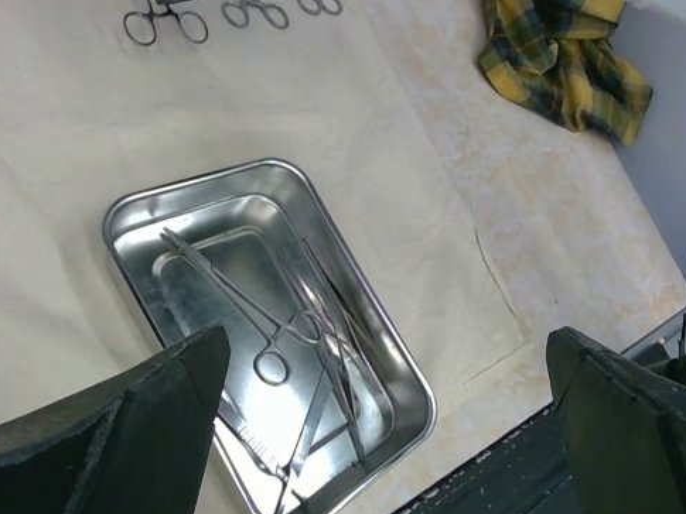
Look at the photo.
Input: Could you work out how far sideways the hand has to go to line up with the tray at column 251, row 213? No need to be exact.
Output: 4 inches left
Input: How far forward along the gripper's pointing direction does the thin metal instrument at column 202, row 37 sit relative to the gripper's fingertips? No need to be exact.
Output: approximately 15 inches
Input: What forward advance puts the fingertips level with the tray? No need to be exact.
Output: approximately 9 inches
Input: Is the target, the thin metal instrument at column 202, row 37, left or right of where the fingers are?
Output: left
